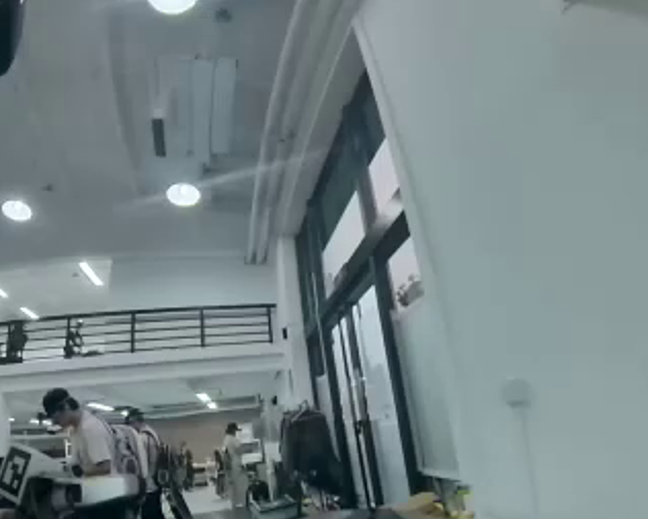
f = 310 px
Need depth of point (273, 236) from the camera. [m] Depth: 6.00 m.
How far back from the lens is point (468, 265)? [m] 1.21 m from the camera.
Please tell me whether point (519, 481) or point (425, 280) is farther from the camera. Point (425, 280) is more distant.
